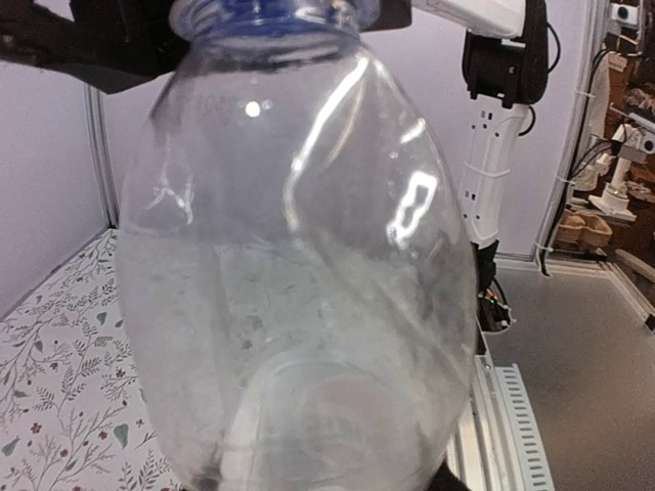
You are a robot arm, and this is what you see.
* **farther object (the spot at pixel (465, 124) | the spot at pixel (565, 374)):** the spot at pixel (465, 124)
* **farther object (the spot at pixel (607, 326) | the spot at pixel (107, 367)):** the spot at pixel (607, 326)
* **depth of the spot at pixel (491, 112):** 352 mm
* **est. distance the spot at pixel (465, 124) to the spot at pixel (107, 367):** 718 mm
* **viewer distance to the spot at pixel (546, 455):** 300 mm
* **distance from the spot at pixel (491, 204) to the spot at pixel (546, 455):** 320 mm
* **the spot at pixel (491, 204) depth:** 400 mm
